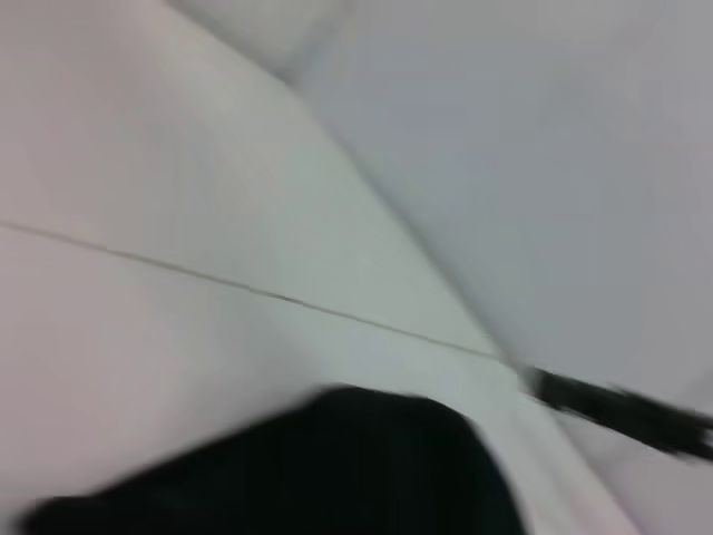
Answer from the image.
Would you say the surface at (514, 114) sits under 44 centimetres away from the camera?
no
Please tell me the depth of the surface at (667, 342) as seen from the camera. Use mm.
801 millimetres
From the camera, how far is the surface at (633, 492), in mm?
795 millimetres
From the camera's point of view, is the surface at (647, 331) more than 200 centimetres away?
no
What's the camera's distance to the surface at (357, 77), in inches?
43.1 inches
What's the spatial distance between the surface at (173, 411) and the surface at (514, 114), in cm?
75.9 centimetres
